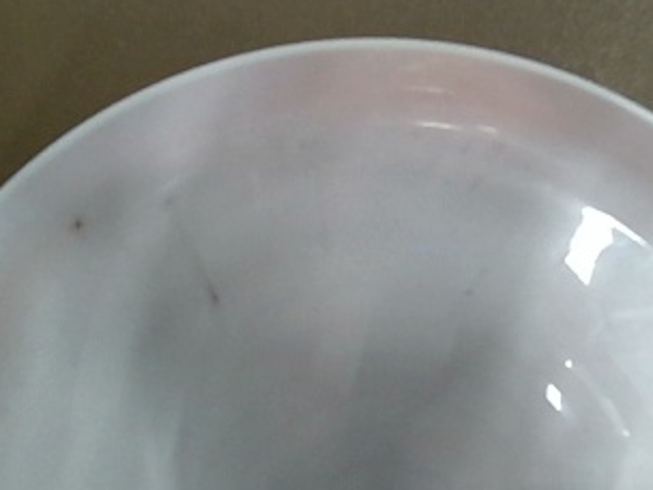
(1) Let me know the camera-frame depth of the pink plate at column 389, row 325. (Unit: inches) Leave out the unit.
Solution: 6.1
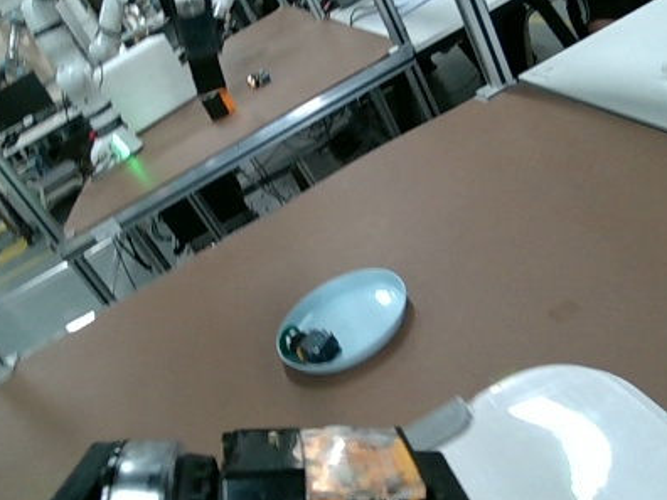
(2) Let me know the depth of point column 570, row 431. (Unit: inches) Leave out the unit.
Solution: 14.5
